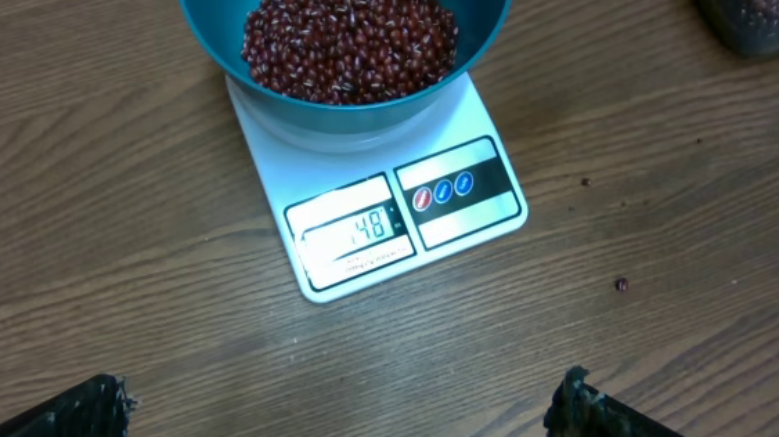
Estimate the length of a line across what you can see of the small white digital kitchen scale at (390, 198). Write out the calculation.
True span ~ 15.0 cm
Opposite edges: (267, 195), (487, 115)
Span in the image = sqrt((487 - 267)**2 + (195 - 115)**2) = 234 px
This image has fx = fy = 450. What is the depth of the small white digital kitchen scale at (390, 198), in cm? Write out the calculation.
Depth = focal length * true span / span in the image = 450 * 15.0 / 234 = 28.8 cm
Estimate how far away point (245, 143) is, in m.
0.31
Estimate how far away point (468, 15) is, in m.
0.26
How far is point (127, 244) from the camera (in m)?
0.29
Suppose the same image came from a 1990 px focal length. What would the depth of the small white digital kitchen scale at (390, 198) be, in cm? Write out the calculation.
Depth = focal length * true span / span in the image = 1990 * 15.0 / 234 = 127.6 cm
